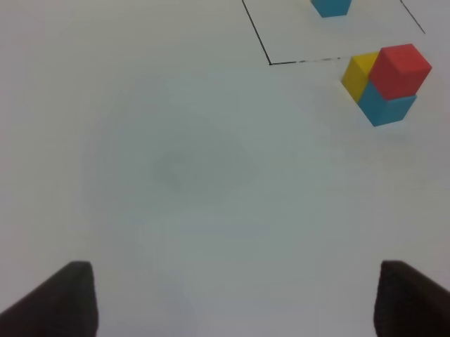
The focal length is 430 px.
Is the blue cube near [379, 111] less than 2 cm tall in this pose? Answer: no
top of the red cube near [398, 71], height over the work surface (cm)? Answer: 7.3 cm
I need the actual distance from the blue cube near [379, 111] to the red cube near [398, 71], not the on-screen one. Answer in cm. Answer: 5.3 cm
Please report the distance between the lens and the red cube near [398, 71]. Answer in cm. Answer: 43.7 cm
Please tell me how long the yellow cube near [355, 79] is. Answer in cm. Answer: 4.9 cm
